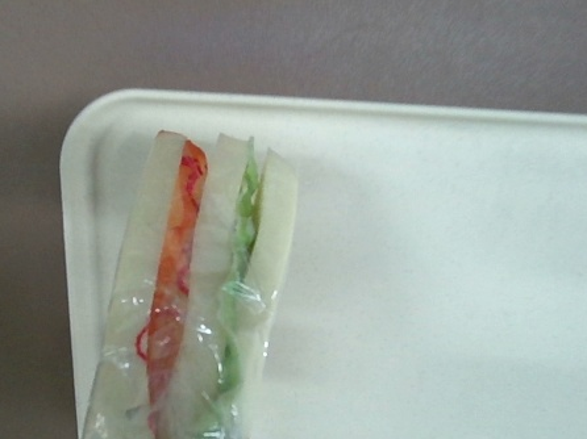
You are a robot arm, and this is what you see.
Quick one: how much further out is the spot at 208,217 than the sandwich at pixel 196,358?
about 2.6 centimeters
Give me the depth of the spot at 108,37.
about 21.4 centimeters
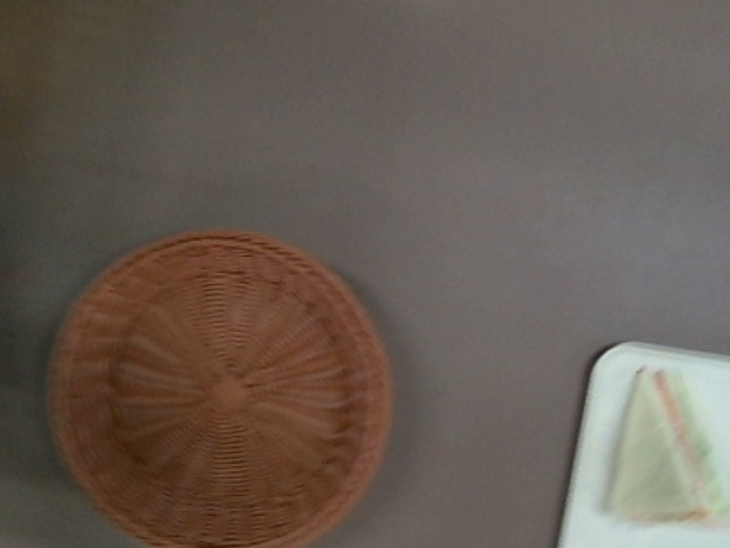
Give me the depth of the reddish-brown wicker basket at pixel 218,395.
about 65.2 centimeters
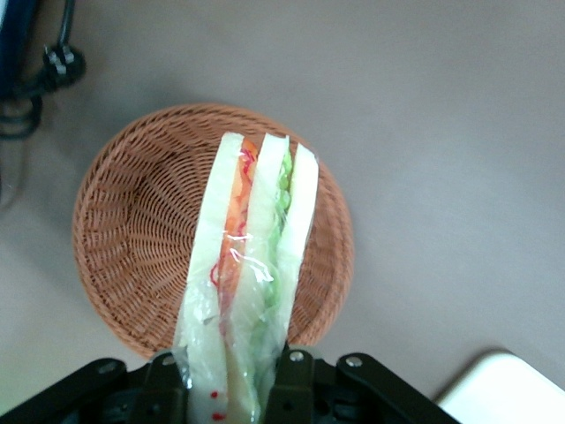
Give me the depth of the spot at 544,338.
about 39.5 centimeters
